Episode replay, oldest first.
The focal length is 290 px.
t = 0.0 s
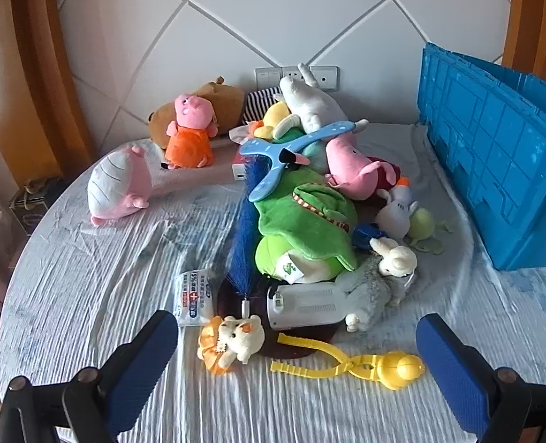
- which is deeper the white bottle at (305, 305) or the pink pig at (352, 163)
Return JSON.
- {"estimate": "pink pig"}
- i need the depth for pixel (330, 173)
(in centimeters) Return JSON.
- {"estimate_cm": 51.0}
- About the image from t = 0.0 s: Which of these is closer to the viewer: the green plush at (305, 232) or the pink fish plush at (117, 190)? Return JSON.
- {"estimate": "green plush"}
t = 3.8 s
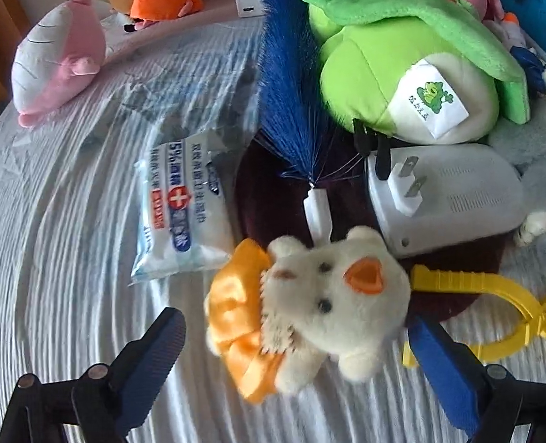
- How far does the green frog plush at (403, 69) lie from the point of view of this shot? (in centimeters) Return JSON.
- {"estimate_cm": 12.2}
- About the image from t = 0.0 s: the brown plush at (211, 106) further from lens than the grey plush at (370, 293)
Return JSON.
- {"estimate": true}
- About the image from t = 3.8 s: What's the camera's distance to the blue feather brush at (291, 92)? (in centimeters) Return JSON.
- {"estimate_cm": 17.0}
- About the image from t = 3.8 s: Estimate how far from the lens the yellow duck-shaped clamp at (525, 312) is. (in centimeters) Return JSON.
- {"estimate_cm": 11.9}
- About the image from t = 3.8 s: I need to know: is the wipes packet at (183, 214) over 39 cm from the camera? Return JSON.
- {"estimate": false}
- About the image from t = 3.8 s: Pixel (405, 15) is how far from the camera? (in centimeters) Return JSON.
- {"estimate_cm": 10.6}
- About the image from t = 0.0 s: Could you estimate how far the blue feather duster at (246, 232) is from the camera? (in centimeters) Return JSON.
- {"estimate_cm": 46.3}
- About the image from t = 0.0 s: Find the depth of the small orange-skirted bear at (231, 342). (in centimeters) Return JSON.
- {"estimate_cm": 32.6}
